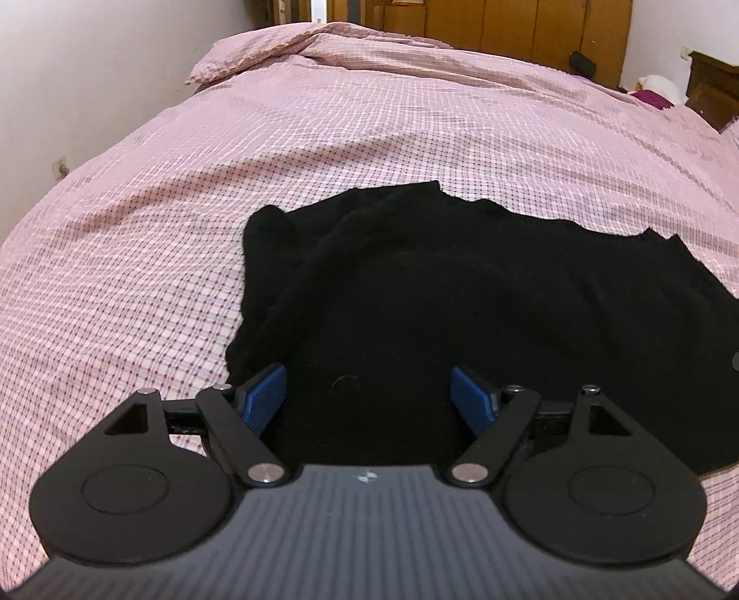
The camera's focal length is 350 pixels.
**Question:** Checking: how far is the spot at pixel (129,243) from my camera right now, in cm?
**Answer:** about 25.9 centimetres

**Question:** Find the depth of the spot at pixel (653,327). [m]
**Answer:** about 0.202 metres

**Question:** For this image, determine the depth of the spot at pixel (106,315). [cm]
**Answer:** about 20.1 centimetres

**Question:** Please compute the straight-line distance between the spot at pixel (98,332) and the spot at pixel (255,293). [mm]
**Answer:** about 131 millimetres

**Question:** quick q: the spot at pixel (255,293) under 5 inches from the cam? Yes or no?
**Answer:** no

